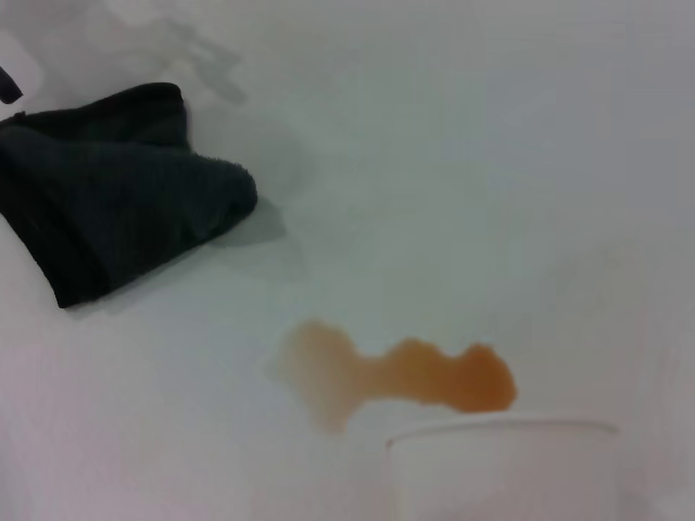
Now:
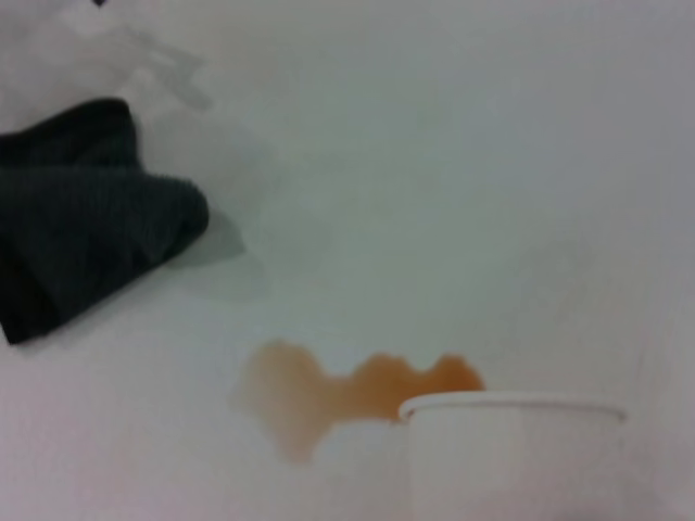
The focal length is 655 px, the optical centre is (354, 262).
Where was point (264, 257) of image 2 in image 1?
[304, 241]
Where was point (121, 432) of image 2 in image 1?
[163, 396]
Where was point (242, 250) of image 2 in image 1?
[283, 234]
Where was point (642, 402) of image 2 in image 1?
[660, 398]
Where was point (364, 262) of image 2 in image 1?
[399, 251]
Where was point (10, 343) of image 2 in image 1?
[60, 307]
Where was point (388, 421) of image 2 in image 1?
[417, 402]
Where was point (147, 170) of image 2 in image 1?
[198, 153]
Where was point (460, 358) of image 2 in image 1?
[489, 348]
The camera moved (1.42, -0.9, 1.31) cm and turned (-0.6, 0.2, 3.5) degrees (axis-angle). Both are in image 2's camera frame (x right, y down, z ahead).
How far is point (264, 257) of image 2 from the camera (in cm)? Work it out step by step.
In image 1: (304, 241)
Lens distortion: small
With the camera's turn undone = (304, 241) rotated by (0.6, -0.2, -3.5) degrees = (300, 237)
Disparity in x = 300 - 264 = 36 px
Pixels from centre = 300 - 354 = -54 px
Depth = (focal length * move right - pixels from centre * move ahead) / disparity = (655 * 1.42 - (-54) * 1.31) / 36 = (930.1 - (-70.74)) / 36 = 1000.84 / 36 = 27.8 cm
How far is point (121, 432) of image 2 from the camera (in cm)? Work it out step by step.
In image 1: (163, 396)
Lens distortion: small
With the camera's turn undone = (163, 396) rotated by (0.6, -0.2, -3.5) degrees = (169, 400)
Disparity in x = 169 - 121 = 48 px
Pixels from centre = 169 - 354 = -185 px
Depth = (focal length * move right - pixels from centre * move ahead) / disparity = (655 * 1.42 - (-185) * 1.31) / 48 = (930.1 - (-242.35)) / 48 = 1172.45 / 48 = 24.4 cm
